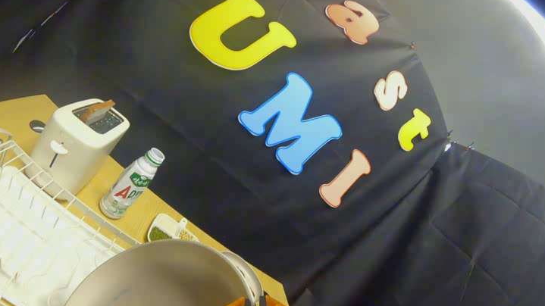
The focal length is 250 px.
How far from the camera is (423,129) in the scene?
1154 millimetres

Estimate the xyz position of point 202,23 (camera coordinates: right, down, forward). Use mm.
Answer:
(-215, -510, 695)

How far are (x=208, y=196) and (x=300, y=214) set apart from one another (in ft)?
1.359

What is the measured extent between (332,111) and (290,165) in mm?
298

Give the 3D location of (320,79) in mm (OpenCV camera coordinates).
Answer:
(180, -326, 903)

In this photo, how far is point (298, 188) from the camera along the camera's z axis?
100.7 centimetres

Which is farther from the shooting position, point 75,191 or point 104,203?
point 104,203

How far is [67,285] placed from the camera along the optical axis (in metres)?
0.210

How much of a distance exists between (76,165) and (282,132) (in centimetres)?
70.0

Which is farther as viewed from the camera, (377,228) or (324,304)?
(377,228)

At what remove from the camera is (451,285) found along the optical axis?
0.691 meters

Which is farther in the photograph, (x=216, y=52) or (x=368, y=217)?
(x=368, y=217)

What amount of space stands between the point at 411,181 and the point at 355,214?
1.308 feet

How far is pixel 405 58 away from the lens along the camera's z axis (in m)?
1.001

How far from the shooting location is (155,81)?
717mm

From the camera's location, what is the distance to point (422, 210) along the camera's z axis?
1.103m

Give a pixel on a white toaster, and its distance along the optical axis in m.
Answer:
(75,142), 0.311 m

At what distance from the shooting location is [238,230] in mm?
969

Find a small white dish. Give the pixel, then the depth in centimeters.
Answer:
(166,229), 56.6 centimeters

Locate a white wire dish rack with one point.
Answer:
(10, 230)
